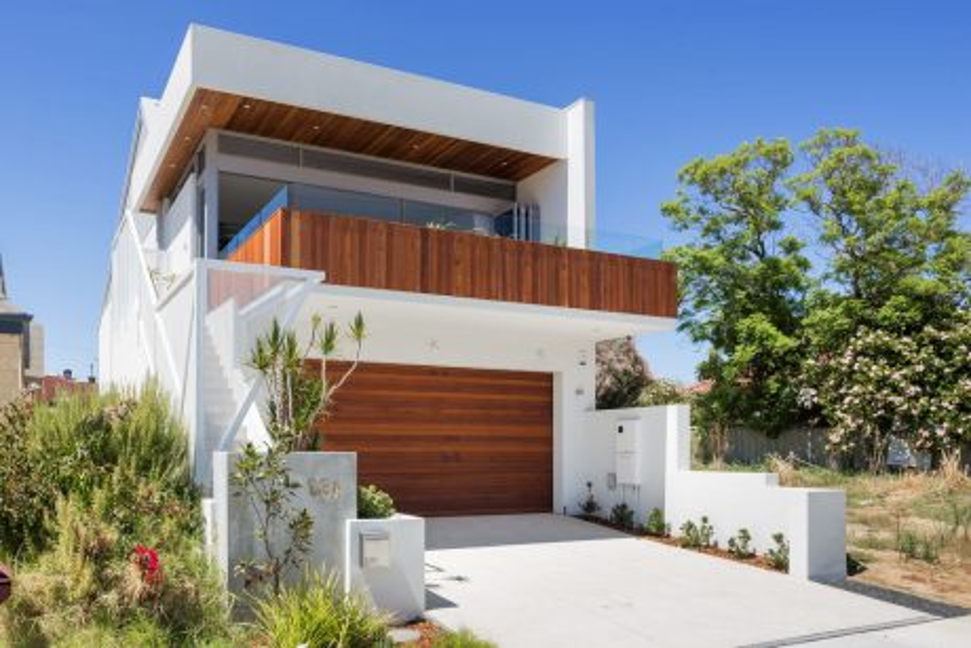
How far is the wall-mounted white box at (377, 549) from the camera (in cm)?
807.8
